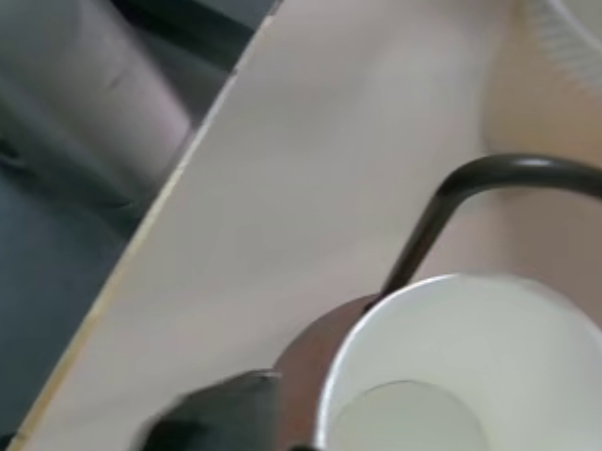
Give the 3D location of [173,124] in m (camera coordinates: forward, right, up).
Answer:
(0.483, -0.073, 0.058)

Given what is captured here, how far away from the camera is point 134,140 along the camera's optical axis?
0.465 meters

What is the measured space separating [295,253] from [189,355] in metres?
0.049

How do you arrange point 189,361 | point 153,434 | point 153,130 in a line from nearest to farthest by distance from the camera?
1. point 153,434
2. point 189,361
3. point 153,130

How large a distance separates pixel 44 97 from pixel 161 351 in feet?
0.715

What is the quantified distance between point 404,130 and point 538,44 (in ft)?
0.219

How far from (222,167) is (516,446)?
13.7cm

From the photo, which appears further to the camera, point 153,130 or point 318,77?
point 153,130

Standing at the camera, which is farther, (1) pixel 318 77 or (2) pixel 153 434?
(1) pixel 318 77

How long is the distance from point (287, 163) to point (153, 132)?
0.208 meters

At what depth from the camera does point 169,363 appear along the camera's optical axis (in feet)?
0.822

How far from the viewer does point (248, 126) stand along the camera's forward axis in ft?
0.938

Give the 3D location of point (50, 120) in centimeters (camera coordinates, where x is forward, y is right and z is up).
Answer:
(43.5, -12.9, 5.3)

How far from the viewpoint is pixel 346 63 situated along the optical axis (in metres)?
0.300

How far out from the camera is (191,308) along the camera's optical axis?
0.258m

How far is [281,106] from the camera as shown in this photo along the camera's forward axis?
0.291m

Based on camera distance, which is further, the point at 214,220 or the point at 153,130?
the point at 153,130

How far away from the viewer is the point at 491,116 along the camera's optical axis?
289 millimetres

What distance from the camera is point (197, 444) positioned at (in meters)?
0.077

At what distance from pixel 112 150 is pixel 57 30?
7.3cm

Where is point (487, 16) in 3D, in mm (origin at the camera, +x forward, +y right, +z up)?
(312, 74, 82)

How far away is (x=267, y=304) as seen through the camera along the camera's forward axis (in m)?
0.260

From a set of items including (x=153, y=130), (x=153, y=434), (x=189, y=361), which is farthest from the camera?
(x=153, y=130)
